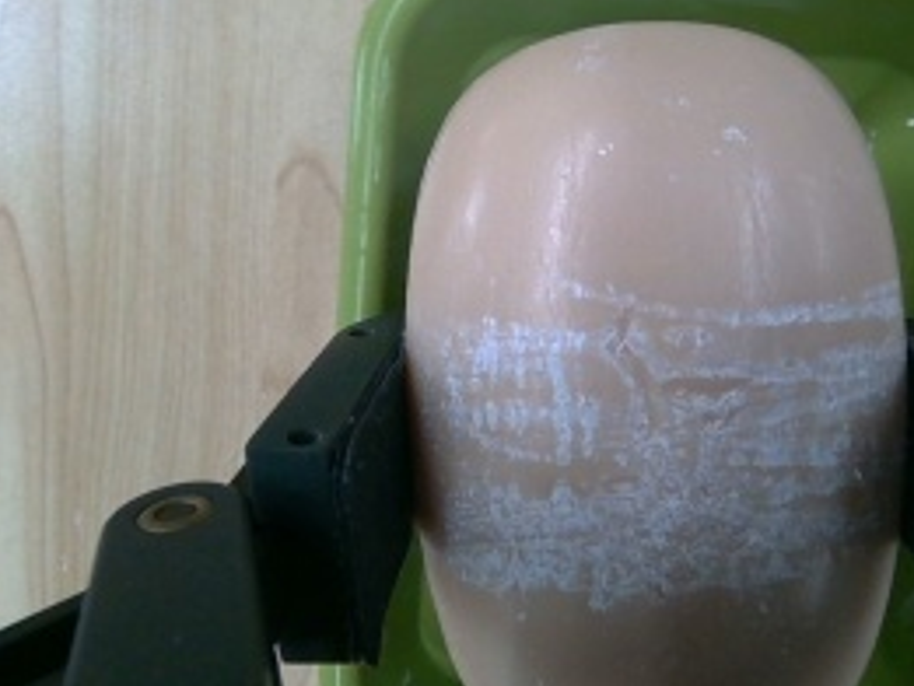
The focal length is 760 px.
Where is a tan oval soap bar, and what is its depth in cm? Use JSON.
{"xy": [656, 330], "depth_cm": 6.7}
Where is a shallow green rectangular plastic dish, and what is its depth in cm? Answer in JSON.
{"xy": [908, 15], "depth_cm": 9.4}
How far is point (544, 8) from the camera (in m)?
0.102
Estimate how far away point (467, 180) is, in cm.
7.2
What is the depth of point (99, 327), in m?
0.151
